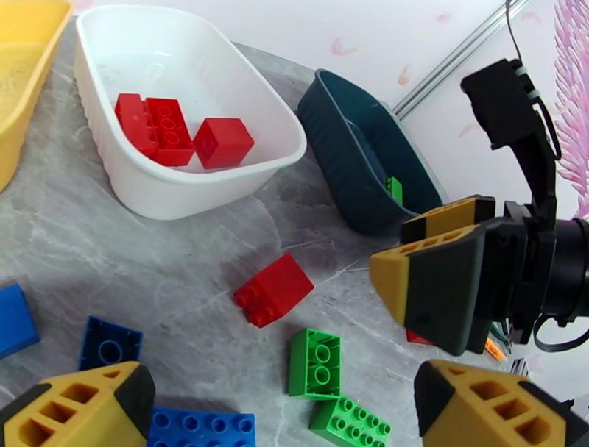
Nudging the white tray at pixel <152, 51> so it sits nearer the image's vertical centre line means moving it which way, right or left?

Right

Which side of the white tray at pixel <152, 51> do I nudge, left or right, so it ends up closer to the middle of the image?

Left

